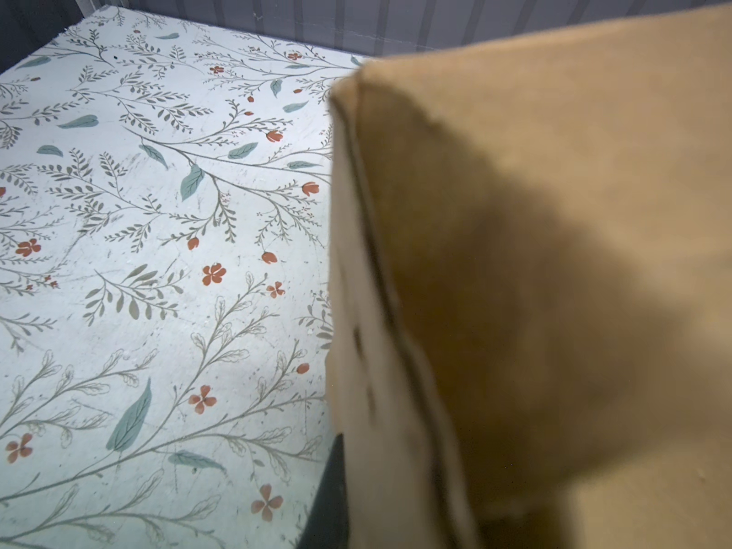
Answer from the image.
The depth gap between pixel x=64, y=520 and the farther pixel x=290, y=53 is 23.6 cm.
Of pixel x=254, y=92 and pixel x=278, y=273, the lower depth value goes to pixel x=278, y=273.
The camera is separated from pixel x=26, y=267 by 19.6 cm.
Measured from the camera, pixel x=234, y=185 is 25.5 cm away.
In camera coordinates, pixel x=353, y=434 has a depth of 9.2 cm.
Straight-line distance, pixel x=290, y=53 to pixel x=26, y=267: 33.3 cm.
